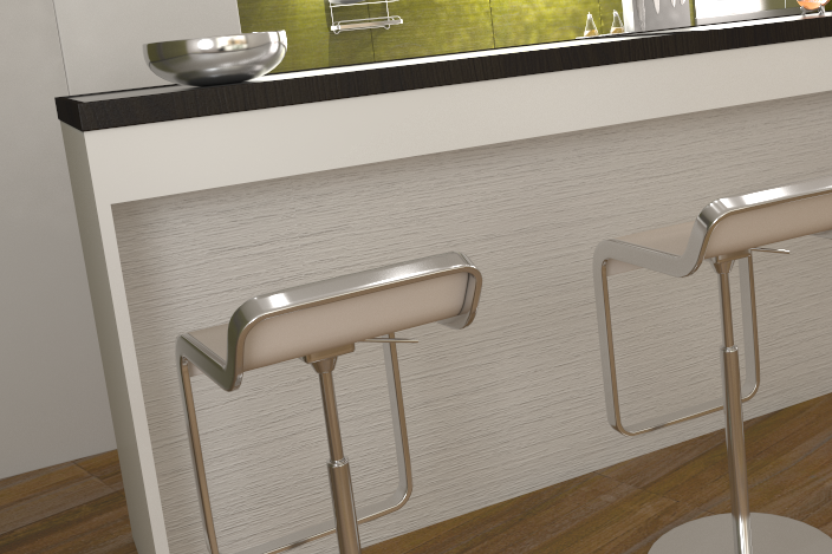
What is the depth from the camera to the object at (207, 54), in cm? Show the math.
Opposite edges: (147, 63), (286, 49)
Actual span parallel to the image plane ≈ 31.8 cm
Apparent span = sqrt((286 - 147)^2 + (63 - 49)^2) = 140 px
Focal length ≈ 1050 px
Distance = focal length * actual span / apparent span = 1050 * 31.8 / 140 = 238.5 cm
